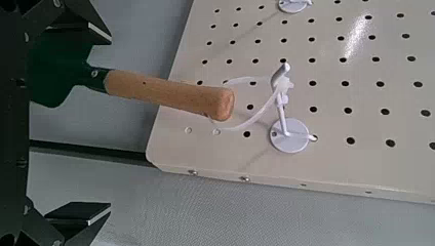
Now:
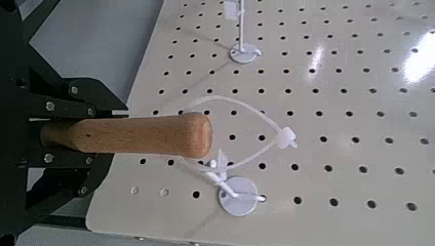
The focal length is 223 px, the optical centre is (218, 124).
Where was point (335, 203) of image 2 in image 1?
[393, 144]
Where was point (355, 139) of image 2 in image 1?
[417, 84]
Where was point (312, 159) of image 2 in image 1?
[367, 103]
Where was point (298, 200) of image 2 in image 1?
[351, 140]
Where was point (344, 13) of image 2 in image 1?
out of view
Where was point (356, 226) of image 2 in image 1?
[415, 165]
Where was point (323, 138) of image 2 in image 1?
[380, 83]
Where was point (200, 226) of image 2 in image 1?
[252, 161]
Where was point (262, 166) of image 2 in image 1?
[313, 109]
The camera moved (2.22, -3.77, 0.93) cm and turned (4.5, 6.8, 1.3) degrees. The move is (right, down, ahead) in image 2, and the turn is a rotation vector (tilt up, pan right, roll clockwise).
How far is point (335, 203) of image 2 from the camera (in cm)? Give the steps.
In image 1: (393, 144)
Lens distortion: small
Without the rotation = (393, 144) rotated by (-4.5, -6.8, -1.3) degrees = (356, 156)
Disparity in y = 156 - 203 = -47 px
Pixels from centre = 156 - 124 = 32 px
Depth = (focal length * move down - pixels from centre * move ahead) / disparity = (223 * (-3.77) - 32 * 0.93) / (-47) = (-840.71 - 29.76) / (-47) = -870.47 / (-47) = 18.5 cm
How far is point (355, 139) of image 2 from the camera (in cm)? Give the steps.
In image 1: (417, 84)
Lens distortion: small
Without the rotation = (417, 84) rotated by (-4.5, -6.8, -1.3) degrees = (371, 101)
Disparity in y = 101 - 139 = -38 px
Pixels from centre = 101 - 124 = -23 px
Depth = (focal length * move down - pixels from centre * move ahead) / disparity = (223 * (-3.77) - (-23) * 0.93) / (-38) = (-840.71 - (-21.39)) / (-38) = -819.32 / (-38) = 21.6 cm
